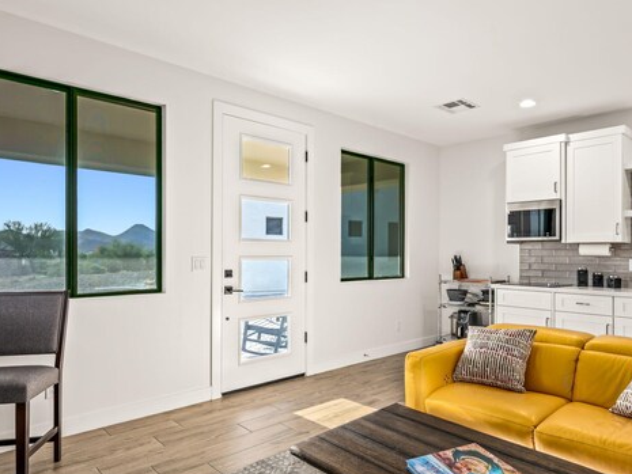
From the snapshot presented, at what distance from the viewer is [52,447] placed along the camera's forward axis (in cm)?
301

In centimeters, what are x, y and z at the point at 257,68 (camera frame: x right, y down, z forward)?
(-46, -136, 388)

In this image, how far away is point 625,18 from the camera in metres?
2.81

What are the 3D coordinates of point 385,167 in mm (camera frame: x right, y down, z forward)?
(859, -845, 5650)

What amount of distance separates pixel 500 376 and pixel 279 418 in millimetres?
1664

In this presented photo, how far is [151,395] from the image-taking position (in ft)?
11.8

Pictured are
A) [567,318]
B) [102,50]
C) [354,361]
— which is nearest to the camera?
[102,50]

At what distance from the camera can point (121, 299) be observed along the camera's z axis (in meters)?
3.49

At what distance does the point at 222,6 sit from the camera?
2.96 m

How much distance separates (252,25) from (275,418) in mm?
2758

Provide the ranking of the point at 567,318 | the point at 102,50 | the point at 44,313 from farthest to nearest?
the point at 567,318
the point at 102,50
the point at 44,313

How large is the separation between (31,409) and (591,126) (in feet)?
18.1

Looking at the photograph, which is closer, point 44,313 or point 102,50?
point 44,313

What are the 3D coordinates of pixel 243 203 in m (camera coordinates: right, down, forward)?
(-0.63, -0.30, 4.20)

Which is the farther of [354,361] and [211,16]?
[354,361]

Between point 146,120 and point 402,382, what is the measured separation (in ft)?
10.4

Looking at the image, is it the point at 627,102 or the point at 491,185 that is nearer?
the point at 627,102

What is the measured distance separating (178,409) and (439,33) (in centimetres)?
339

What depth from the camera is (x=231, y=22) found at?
3147 mm

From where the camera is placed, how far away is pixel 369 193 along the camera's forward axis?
545 cm

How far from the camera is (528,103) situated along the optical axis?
14.5ft

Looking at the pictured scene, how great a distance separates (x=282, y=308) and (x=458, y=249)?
108 inches

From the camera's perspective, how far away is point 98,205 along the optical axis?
351 cm
